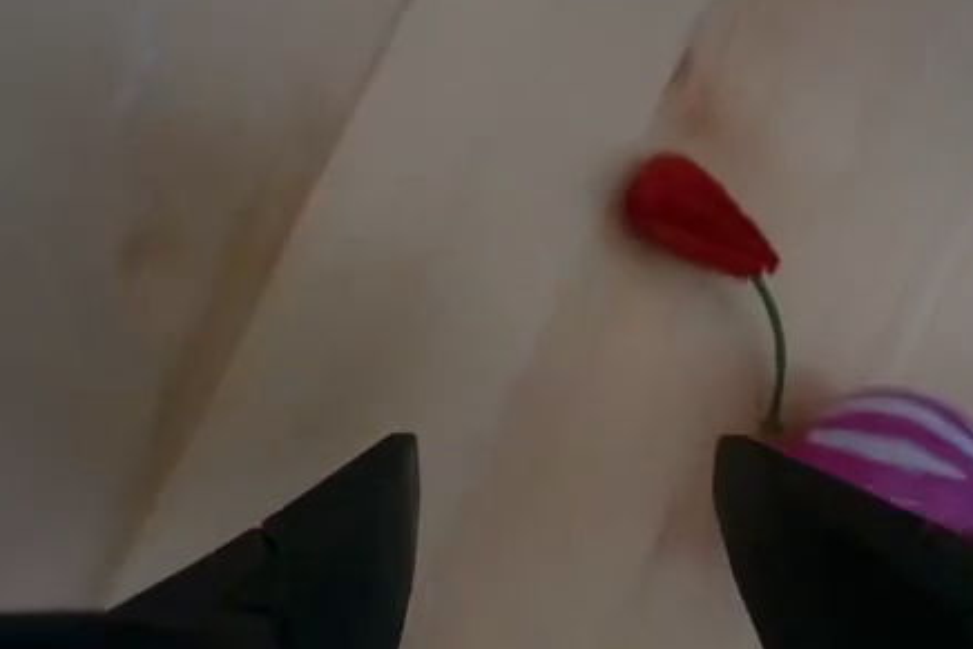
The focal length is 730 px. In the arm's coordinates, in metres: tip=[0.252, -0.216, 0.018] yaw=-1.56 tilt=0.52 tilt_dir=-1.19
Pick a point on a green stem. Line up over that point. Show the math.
Green stem: at (757, 282)
Spot straight below the gripper: (483, 426)
Error right in the image ≈ 0.061 m
Error up in the image ≈ 0.025 m
Image right, in the arm's axes = (cos(yaw), sin(yaw)) = (cos(-1.56), sin(-1.56)) = (0.011, -1.000)
Image up, in the arm's axes = (-sin(yaw), cos(yaw)) = (1.000, 0.011)
Move = error right * image right + error up * image up = 0.061 * (0.011, -1.000) + 0.025 * (1.000, 0.011) = (0.026, -0.061) m
New position = tip + move = (0.252, -0.216) + (0.026, -0.061) = (0.278, -0.277) m
Distance to move = sqrt(0.026^2 + (-0.061)^2) = 0.066 m
Lined up already (within 0.02 m)? 0.066 >= 0.02, so no
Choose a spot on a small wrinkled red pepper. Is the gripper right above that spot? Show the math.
Small wrinkled red pepper: at (688, 219)
Spot straight below the gripper: (483, 426)
Error right in the image ≈ 0.035 m
Error up in the image ≈ 0.039 m
Image right, in the arm's axes = (cos(yaw), sin(yaw)) = (cos(-1.56), sin(-1.56)) = (0.011, -1.000)
Image up, in the arm's axes = (-sin(yaw), cos(yaw)) = (1.000, 0.011)
Move = error right * image right + error up * image up = 0.035 * (0.011, -1.000) + 0.039 * (1.000, 0.011) = (0.039, -0.035) m
New position = tip + move = (0.252, -0.216) + (0.039, -0.035) = (0.291, -0.251) m
Distance to move = sqrt(0.039^2 + (-0.035)^2) = 0.052 m
Lined up (within 0.02 m)? 0.052 >= 0.02, so no
